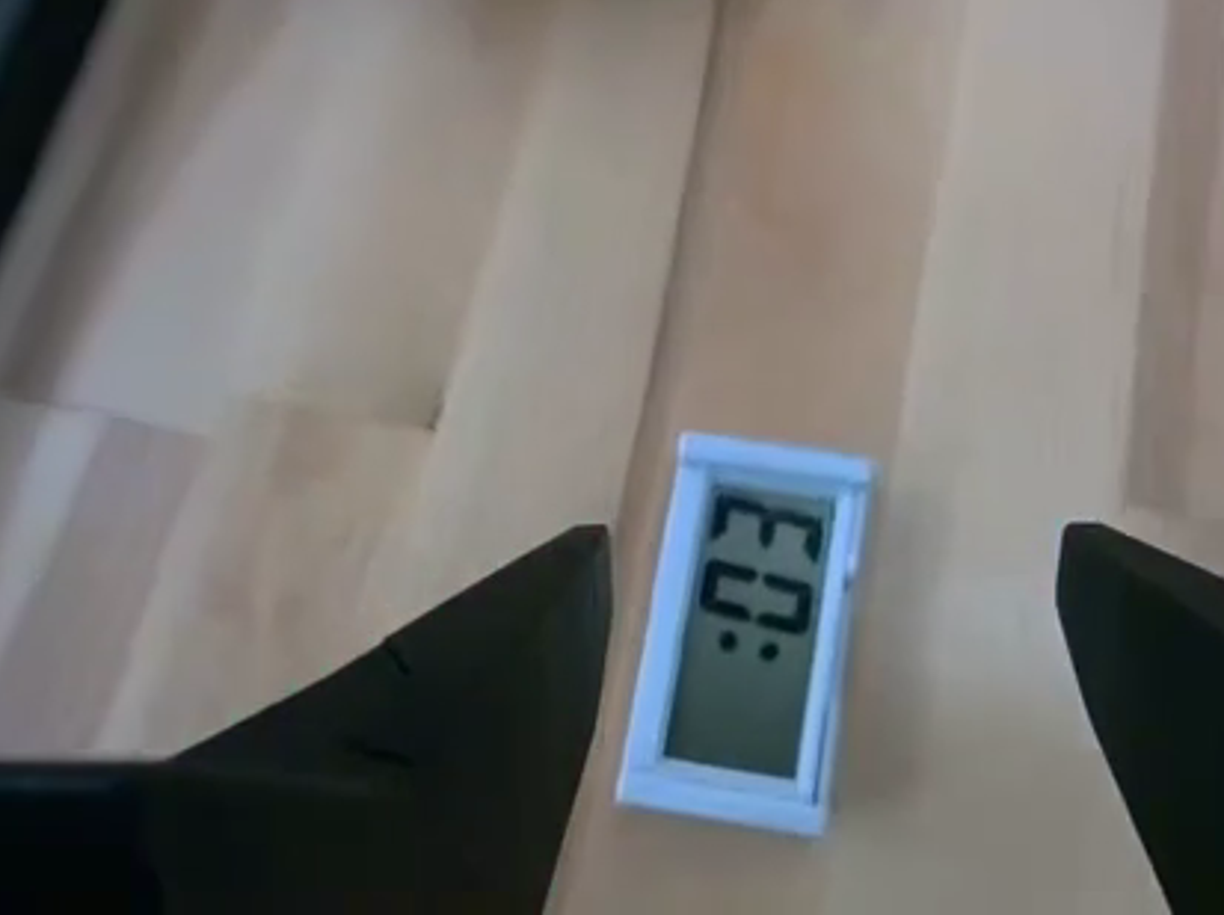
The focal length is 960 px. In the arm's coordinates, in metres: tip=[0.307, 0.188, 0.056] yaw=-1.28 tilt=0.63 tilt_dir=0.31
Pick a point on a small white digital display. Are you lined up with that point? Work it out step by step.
Small white digital display: at (748, 626)
Going straight down, the gripper lands at: (821, 594)
Gap right in the image ≈ -0.012 m
Gap up in the image ≈ -0.006 m
Image right, in the arm's axes = (cos(yaw), sin(yaw)) = (cos(-1.28), sin(-1.28)) = (0.287, -0.958)
Image up, in the arm's axes = (-sin(yaw), cos(yaw)) = (0.958, 0.287)
Move = gap right × image right + gap up × image up = -0.012 × (0.287, -0.958) + (-0.006) × (0.958, 0.287) = (-0.009, 0.010) m
Goal = tip + move = (0.307, 0.188) + (-0.009, 0.010) = (0.298, 0.198) m
Length of the move = √((-0.009)² + 0.010²) = 0.013 m
Lined up (within 0.02 m)? 0.013 < 0.02, so yes
